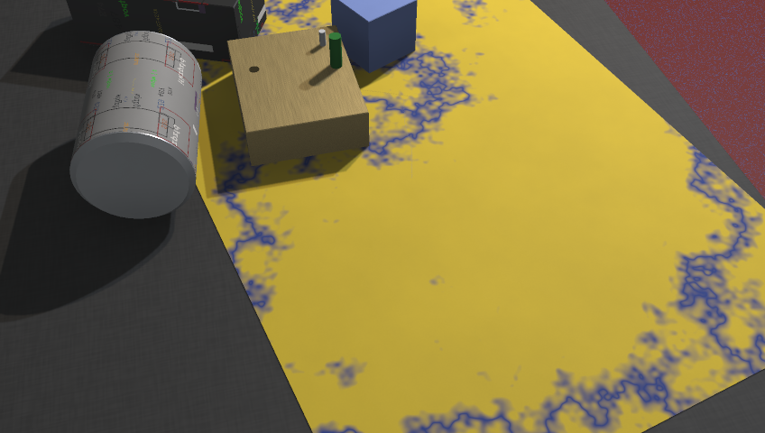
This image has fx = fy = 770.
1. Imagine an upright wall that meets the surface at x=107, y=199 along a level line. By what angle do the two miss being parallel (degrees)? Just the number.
0
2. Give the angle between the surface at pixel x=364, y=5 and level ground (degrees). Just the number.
0
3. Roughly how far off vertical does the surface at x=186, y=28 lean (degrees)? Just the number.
0
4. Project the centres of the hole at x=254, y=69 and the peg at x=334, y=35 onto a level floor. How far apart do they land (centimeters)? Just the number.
5.9
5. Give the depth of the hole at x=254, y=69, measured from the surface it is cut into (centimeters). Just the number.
0.5
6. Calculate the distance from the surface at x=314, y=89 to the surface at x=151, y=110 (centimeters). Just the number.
12.2
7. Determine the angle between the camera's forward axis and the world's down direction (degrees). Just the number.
42
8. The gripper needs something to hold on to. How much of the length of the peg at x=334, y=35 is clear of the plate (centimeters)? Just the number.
2.5
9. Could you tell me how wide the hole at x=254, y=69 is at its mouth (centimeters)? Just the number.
0.8
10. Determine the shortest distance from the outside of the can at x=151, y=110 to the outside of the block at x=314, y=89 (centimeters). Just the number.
2.2
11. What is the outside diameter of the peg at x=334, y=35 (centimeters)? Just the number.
0.9
